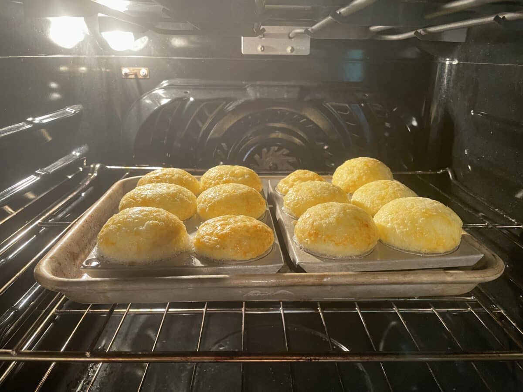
Can you tell how far the aluminum sheet pan at (x=238, y=285) is from the camera in cm?
~46.2 centimeters
How far away does the second muffin tin at (x=370, y=259) sit from the point where this was shot in cm?
~51.3 centimeters
If I'm looking through this camera, how far away is the baked bun at (x=143, y=236) in cm?
~50.6 centimeters
Does the camera see point (x=255, y=252) from a shorter distance than point (x=243, y=44)? (yes/no)
yes
Which one is more in the foreground, the metal bracket at (x=276, y=42) or point (x=12, y=11)?
point (x=12, y=11)
